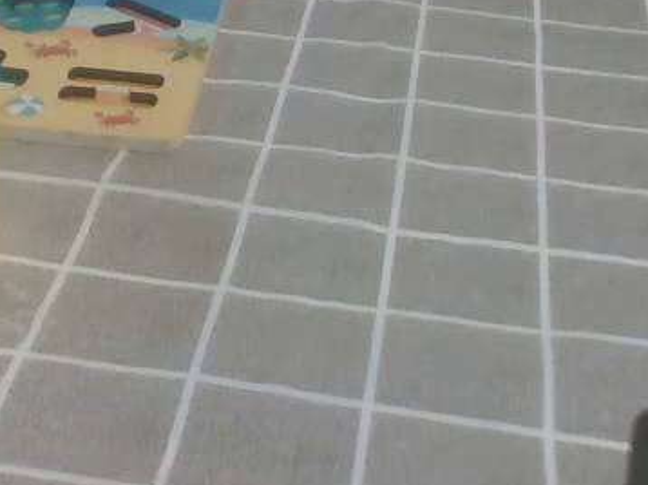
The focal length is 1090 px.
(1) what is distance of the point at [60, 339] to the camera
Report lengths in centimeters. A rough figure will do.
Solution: 30cm
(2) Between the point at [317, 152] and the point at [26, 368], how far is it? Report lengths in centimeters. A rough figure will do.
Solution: 13cm
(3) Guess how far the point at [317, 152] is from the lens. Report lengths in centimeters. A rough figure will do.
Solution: 38cm
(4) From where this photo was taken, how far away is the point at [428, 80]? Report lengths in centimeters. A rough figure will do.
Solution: 42cm
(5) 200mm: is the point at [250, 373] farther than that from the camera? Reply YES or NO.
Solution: YES
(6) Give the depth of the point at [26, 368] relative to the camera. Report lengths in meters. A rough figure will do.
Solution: 0.29m
